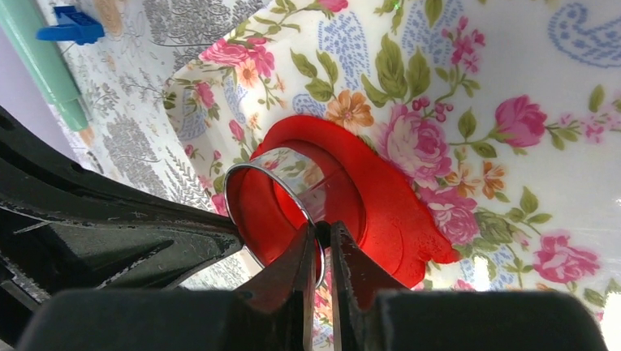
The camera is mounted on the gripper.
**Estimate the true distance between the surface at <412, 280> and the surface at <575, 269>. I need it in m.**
about 0.067 metres

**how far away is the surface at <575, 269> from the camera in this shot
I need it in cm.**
about 11.0 centimetres

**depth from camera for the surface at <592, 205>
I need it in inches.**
about 3.9 inches

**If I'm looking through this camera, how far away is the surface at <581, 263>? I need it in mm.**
about 107 millimetres

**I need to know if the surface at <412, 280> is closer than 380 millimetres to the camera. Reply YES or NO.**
YES

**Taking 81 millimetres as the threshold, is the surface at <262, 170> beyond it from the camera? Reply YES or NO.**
YES

